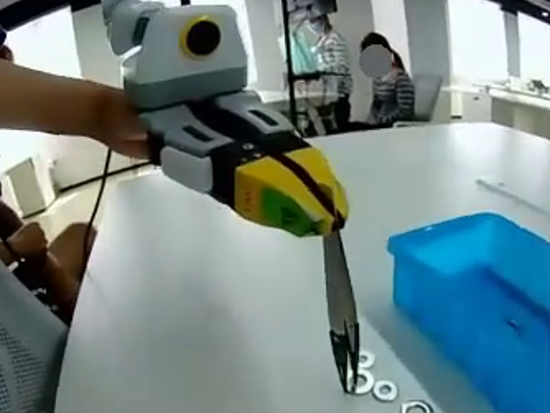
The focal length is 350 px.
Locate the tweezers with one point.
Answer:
(341, 298)

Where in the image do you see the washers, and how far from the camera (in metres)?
[386,389], 0.175 metres

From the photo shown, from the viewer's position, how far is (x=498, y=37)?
4489mm

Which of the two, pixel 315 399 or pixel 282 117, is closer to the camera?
pixel 315 399

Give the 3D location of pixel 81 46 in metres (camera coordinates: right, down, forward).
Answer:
(-2.419, -2.165, 3.629)

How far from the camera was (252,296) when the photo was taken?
0.280 metres

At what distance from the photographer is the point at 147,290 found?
31.0 centimetres

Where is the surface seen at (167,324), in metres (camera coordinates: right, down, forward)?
(-0.088, 0.092, 0.259)

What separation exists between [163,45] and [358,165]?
1.553ft

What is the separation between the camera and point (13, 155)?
3.638m

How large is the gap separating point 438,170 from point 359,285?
368mm

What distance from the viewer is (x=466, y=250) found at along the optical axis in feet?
0.863

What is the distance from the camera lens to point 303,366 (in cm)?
20.3

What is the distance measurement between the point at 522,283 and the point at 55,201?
4.759 metres

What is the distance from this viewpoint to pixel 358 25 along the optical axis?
4247 mm

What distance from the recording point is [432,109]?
6.896 feet

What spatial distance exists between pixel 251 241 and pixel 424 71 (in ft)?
14.264

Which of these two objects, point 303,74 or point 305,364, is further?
point 303,74

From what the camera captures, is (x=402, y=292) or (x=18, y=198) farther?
(x=18, y=198)
